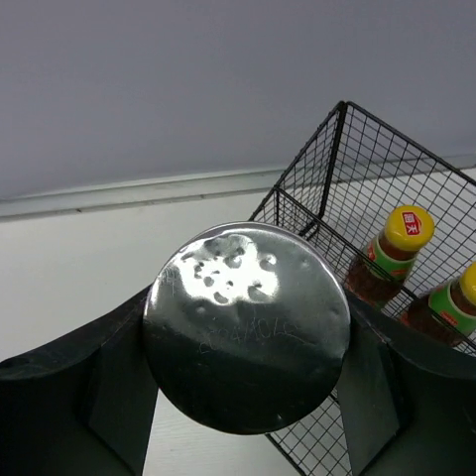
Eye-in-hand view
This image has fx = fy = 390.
**Question:** Find the true width of the silver-lidded jar.
**Answer:** Looks like 5.8 centimetres.

**Question:** What distance is the silver-lidded jar from the camera at?
**Answer:** Around 10.8 centimetres.

**Question:** Checking: how far is the yellow-capped sauce bottle from my camera right now?
**Answer:** 29.3 centimetres or so.

**Question:** Can you measure the yellow-capped sauce bottle at (x=391, y=253) to the silver-lidded jar at (x=242, y=332)?
**Answer:** The distance is about 21.6 centimetres.

